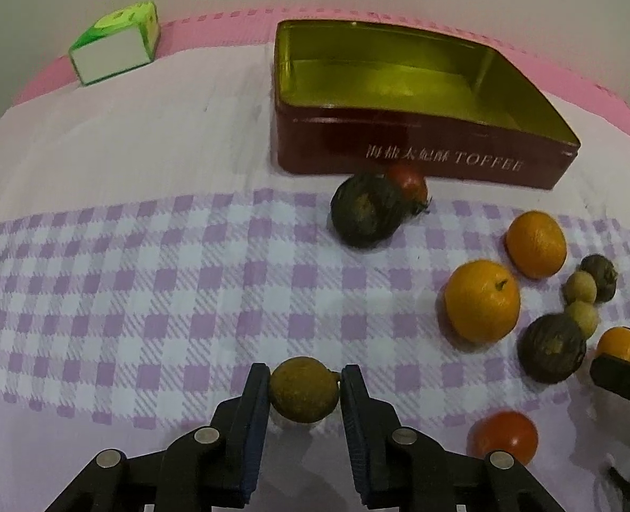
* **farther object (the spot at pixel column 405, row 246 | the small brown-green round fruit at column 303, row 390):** The spot at pixel column 405, row 246.
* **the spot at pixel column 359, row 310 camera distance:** 16.0 cm.
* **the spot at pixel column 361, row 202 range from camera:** 16.6 cm.
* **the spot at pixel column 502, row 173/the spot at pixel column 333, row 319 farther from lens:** The spot at pixel column 502, row 173.
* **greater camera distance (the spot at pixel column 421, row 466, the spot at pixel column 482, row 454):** The spot at pixel column 482, row 454.
